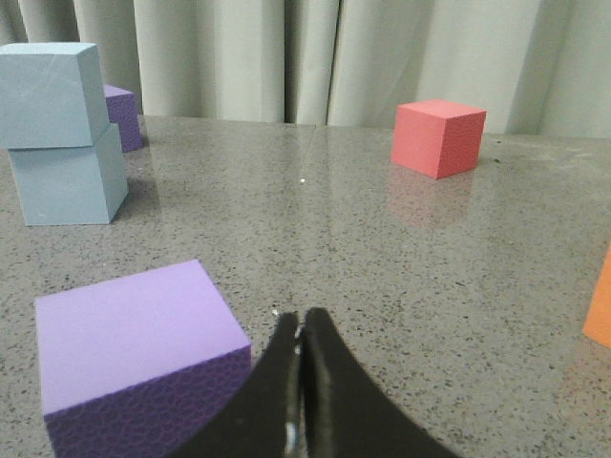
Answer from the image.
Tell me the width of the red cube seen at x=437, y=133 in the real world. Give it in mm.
I'd say 84 mm.
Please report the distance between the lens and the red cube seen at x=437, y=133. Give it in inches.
17.3 in from the camera.
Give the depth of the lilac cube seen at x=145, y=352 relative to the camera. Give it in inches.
It's 5.9 in away.
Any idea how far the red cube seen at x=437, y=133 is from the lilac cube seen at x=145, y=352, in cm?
I'd say 36.1 cm.
